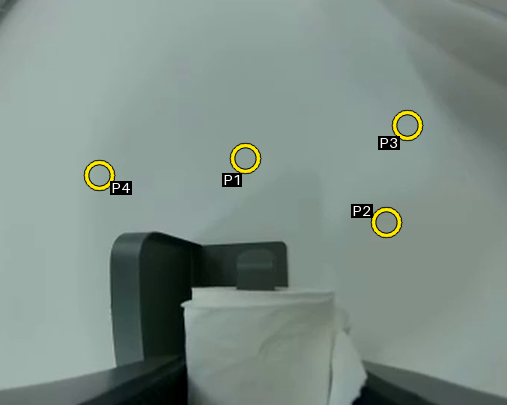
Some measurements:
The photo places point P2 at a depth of 19.1 cm.
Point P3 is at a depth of 21.4 cm.
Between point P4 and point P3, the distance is 34.8 cm.
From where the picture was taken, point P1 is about 22.3 cm away.
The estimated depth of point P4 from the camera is 24.4 cm.
